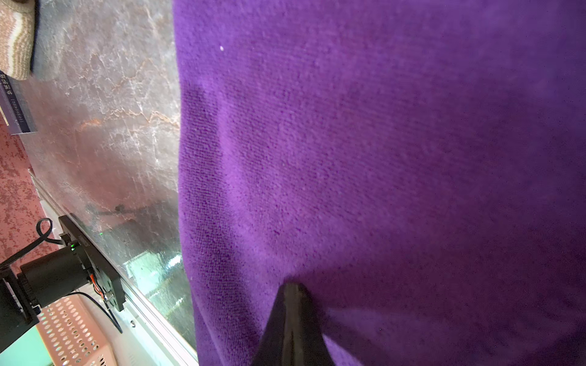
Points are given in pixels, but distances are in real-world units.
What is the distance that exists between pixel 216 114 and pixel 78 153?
245 mm

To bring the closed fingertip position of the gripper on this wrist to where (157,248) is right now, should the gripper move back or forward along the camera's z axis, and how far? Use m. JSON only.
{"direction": "forward", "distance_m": 0.085}

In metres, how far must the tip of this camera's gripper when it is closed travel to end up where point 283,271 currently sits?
0.014

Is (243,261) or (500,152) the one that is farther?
(243,261)

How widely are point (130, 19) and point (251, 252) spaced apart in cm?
13.4

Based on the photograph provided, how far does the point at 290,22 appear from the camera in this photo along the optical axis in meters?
0.060

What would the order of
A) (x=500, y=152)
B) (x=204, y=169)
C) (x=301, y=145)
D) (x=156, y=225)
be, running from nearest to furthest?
(x=500, y=152) → (x=301, y=145) → (x=204, y=169) → (x=156, y=225)

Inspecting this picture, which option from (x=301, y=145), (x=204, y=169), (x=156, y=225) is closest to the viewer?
(x=301, y=145)

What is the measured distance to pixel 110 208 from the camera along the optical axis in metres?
0.220

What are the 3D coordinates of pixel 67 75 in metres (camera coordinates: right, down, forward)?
(-0.197, -0.087, 0.182)

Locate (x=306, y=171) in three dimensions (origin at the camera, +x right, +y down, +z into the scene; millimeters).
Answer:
(6, -3, 74)

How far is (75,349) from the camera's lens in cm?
47.1

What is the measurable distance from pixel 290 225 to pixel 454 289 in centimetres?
5.5

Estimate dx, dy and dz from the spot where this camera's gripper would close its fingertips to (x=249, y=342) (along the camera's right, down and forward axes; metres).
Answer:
(-0.022, 0.032, 0.016)

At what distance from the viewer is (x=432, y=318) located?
0.066 m

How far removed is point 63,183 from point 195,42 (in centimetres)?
37.8

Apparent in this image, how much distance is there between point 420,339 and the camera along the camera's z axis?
0.227 ft

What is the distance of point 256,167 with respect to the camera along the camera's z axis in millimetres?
84

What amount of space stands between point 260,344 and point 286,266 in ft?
0.100

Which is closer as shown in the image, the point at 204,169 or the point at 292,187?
the point at 292,187

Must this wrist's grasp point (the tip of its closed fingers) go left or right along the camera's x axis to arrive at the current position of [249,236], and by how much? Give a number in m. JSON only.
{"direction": "left", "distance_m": 0.020}

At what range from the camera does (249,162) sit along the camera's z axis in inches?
3.35

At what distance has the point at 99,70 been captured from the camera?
14.6 cm

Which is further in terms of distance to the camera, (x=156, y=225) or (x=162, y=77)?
(x=156, y=225)

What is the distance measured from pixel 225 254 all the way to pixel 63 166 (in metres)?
0.325

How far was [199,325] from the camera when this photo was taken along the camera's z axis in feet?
0.421

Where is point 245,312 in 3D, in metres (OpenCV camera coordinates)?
(-0.024, 0.066, 0.111)
